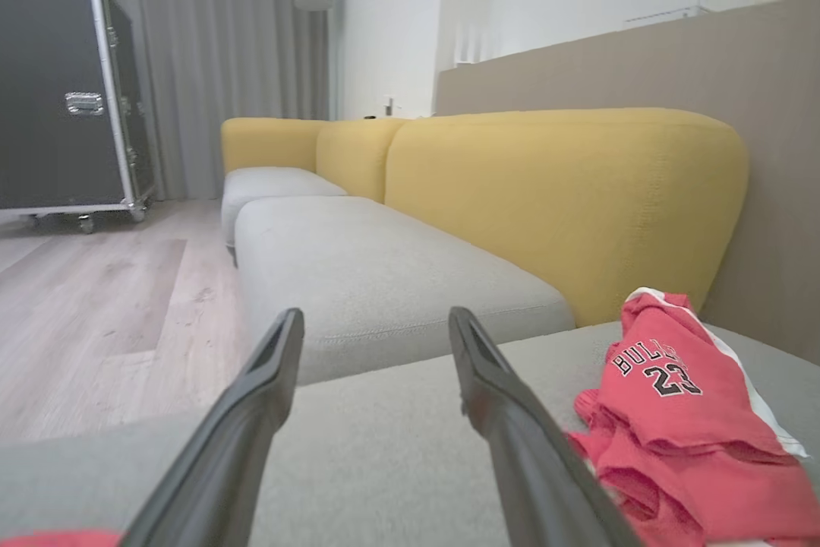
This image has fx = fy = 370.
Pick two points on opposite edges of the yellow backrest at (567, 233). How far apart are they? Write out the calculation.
Actual size ≈ 41.9 cm
Edge pixels: (564, 111), (569, 304)
Size in pixels = √((569 − 564)² + (304 − 111)²) = 193 px
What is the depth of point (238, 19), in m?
2.790
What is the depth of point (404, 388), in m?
0.354
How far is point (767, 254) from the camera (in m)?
0.686
